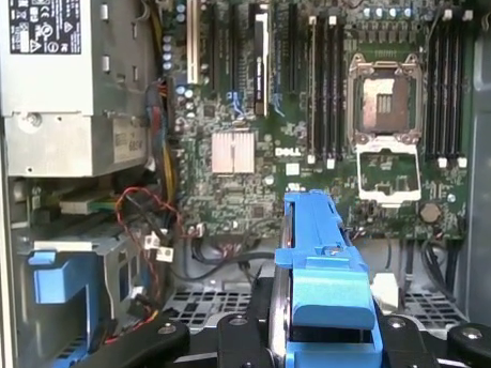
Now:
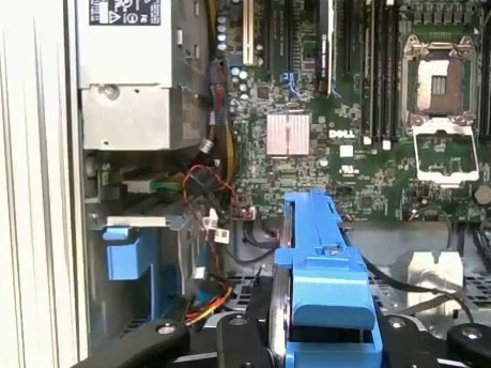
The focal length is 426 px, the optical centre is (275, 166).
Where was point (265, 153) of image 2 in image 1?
[212, 171]
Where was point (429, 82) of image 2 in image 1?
[374, 101]
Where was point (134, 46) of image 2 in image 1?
[55, 74]
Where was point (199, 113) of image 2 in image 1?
[142, 133]
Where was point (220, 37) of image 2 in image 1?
[166, 57]
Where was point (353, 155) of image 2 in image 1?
[299, 173]
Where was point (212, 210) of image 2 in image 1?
[152, 229]
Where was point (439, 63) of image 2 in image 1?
[384, 82]
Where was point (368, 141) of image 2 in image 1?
[312, 160]
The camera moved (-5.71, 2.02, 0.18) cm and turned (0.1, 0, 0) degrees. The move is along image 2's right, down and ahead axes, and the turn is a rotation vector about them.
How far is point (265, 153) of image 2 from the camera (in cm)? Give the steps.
Match in image 1: (212, 171)
Lens distortion: small
Without the rotation = (212, 171) rotated by (-0.1, 0, 0) degrees = (212, 172)
Disparity in x = 212 − 265 = -53 px
Pixels from centre = 212 − 275 = -63 px
Depth = (focal length × move right − pixels from centre × move ahead) / disparity = (426 × (-5.71) − (-63) × 0.18) / (-53) = (-2432.46 − (-11.34)) / (-53) = -2421.12 / (-53) = 45.7 cm
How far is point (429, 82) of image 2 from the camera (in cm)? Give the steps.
Match in image 1: (374, 101)
Lens distortion: small
Without the rotation = (374, 101) rotated by (-0.1, 0, 0) degrees = (374, 102)
Disparity in x = 374 − 429 = -55 px
Pixels from centre = 374 − 275 = 99 px
Depth = (focal length × move right − pixels from centre × move ahead) / disparity = (426 × (-5.71) − 99 × 0.18) / (-55) = (-2432.46 − 17.82) / (-55) = -2450.28 / (-55) = 44.6 cm
